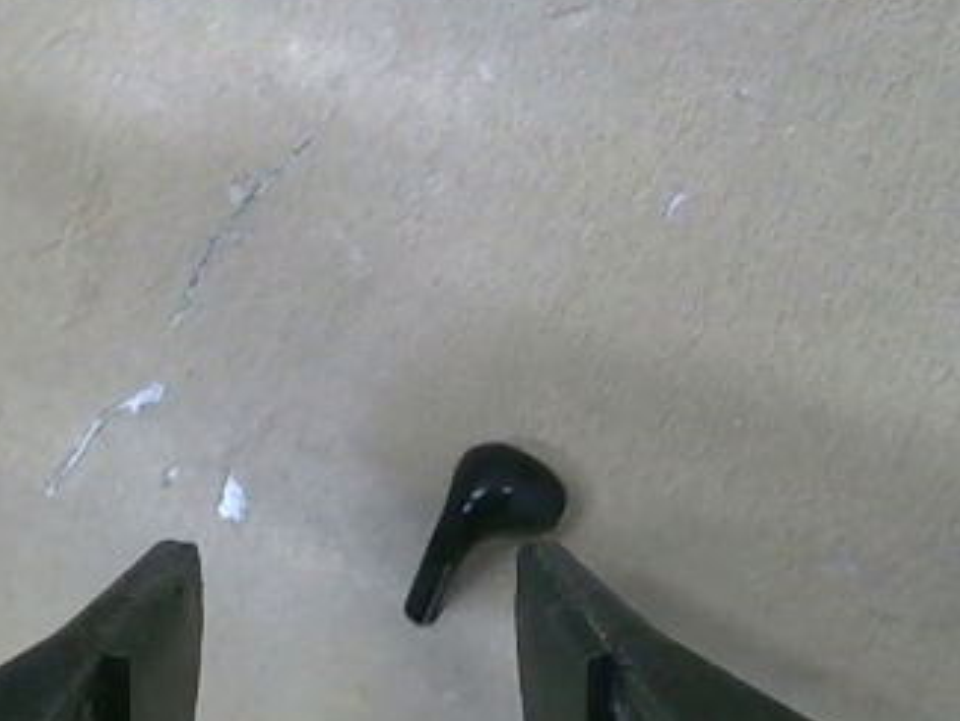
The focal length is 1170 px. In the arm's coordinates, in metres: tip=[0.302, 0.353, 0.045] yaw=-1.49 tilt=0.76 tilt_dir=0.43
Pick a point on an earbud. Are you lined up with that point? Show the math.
Earbud: pixel (503, 494)
Going straight down, the gripper lands at: (423, 512)
Error right in the image ~ 0.015 m
Error up in the image ~ 0.006 m
Image right, in the arm's axes = (cos(yaw), sin(yaw)) = (cos(-1.49), sin(-1.49)) = (0.081, -0.997)
Image up, in the arm's axes = (-sin(yaw), cos(yaw)) = (0.997, 0.081)
Move = error right * image right + error up * image up = 0.015 * (0.081, -0.997) + 0.006 * (0.997, 0.081) = (0.007, -0.014) m
New position = tip + move = (0.302, 0.353) + (0.007, -0.014) = (0.309, 0.339) m
Length of the move = sqrt(0.007**2 + (-0.014)**2) = 0.016 m
Lined up (within 0.02 m)? 0.016 < 0.02, so yes
